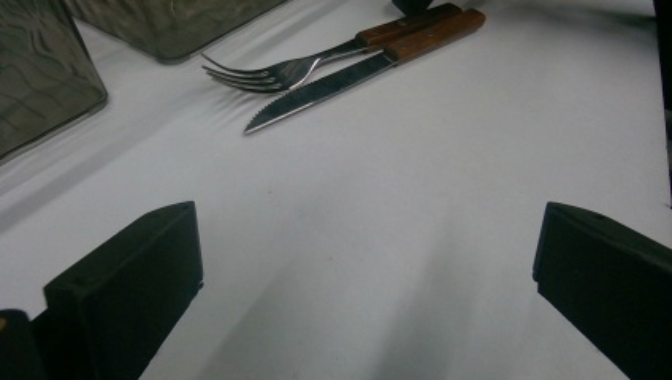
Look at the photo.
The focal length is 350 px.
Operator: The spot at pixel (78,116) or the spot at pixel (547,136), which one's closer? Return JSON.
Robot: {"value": "spot at pixel (78,116)"}
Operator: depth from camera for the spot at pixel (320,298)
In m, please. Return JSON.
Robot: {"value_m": 0.125}
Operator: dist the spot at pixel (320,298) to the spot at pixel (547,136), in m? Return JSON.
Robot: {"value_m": 0.163}
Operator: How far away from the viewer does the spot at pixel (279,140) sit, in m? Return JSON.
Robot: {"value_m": 0.170}
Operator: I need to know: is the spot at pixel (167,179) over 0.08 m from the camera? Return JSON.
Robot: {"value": true}
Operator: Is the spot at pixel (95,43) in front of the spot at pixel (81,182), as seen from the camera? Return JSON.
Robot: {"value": false}
